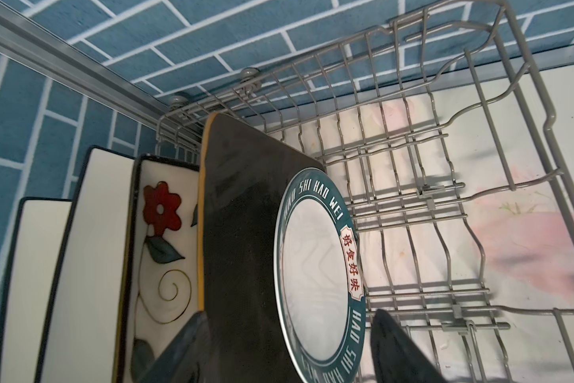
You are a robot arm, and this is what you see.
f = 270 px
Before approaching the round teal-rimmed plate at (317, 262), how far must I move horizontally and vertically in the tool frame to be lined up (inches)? You'd move 1.0in right and 4.2in down.
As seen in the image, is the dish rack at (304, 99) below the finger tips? No.
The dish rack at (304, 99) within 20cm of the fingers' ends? no
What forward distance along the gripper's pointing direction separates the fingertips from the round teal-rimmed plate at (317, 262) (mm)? About 125mm along the axis.
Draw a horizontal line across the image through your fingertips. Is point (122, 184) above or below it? Point (122, 184) appears above the fingertips in the image.
